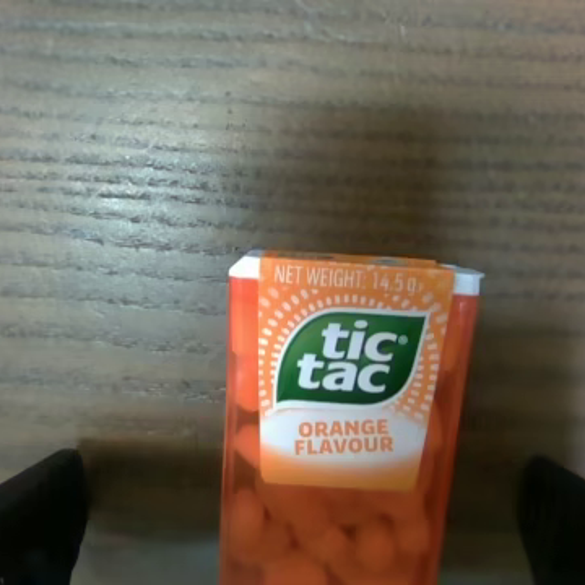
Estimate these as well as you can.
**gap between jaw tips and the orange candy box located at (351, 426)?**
3 cm away.

